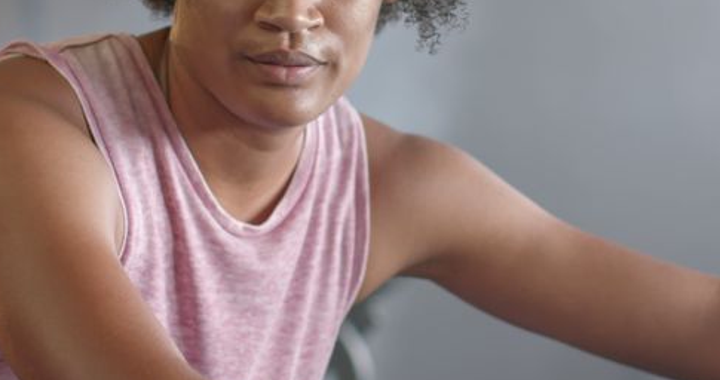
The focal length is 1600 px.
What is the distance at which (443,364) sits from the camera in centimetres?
364

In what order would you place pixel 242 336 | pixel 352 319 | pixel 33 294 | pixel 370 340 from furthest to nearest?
pixel 370 340, pixel 352 319, pixel 242 336, pixel 33 294

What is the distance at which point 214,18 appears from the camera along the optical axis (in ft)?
4.67

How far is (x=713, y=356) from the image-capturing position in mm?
1543

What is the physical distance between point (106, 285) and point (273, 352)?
1.30ft

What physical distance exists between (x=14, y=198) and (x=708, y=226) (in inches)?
108

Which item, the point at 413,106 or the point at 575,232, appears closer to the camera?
the point at 575,232

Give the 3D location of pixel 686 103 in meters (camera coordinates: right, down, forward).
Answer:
(0.76, -0.20, 3.72)

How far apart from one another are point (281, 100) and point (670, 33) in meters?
2.41

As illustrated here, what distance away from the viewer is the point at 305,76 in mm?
1424

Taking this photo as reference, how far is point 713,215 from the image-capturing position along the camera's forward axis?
12.3ft

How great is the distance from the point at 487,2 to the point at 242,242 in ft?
7.14

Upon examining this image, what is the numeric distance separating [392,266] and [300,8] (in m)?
0.33

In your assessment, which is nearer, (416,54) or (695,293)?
(695,293)

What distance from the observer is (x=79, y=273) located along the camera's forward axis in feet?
3.84

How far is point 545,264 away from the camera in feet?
5.26

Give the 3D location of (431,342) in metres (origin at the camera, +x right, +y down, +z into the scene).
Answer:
(0.16, 0.34, 3.62)

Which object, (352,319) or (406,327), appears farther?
(406,327)

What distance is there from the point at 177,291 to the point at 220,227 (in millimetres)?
70

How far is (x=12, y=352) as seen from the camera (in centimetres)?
118

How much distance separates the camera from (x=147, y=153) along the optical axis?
1425 mm

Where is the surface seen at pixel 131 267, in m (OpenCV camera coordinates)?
(-0.20, 0.07, 1.40)

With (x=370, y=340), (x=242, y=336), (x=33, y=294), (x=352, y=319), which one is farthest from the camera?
(x=370, y=340)
